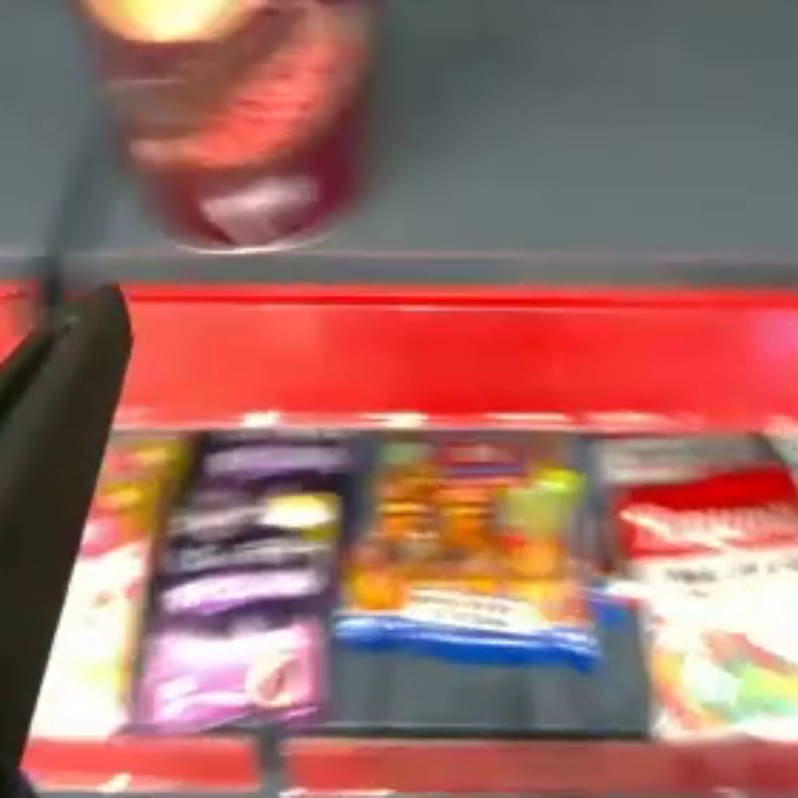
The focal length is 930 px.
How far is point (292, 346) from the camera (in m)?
0.247
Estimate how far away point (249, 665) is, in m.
0.579
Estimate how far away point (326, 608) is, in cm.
59.9
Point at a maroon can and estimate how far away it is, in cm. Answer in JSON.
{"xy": [218, 32], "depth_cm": 20.0}
